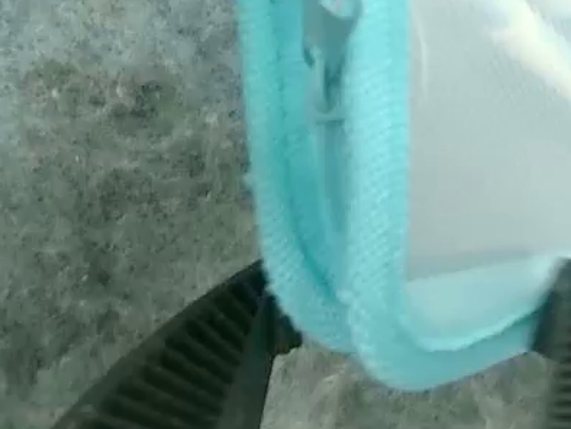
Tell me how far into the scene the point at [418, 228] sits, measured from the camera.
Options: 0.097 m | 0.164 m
0.164 m
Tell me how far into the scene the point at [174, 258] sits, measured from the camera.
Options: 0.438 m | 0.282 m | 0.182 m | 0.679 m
0.182 m
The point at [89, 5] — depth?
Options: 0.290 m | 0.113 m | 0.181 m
0.181 m
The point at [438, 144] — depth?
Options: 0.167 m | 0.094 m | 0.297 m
0.167 m
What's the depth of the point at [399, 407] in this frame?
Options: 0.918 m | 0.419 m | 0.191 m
0.191 m
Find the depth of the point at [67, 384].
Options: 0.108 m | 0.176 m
0.176 m
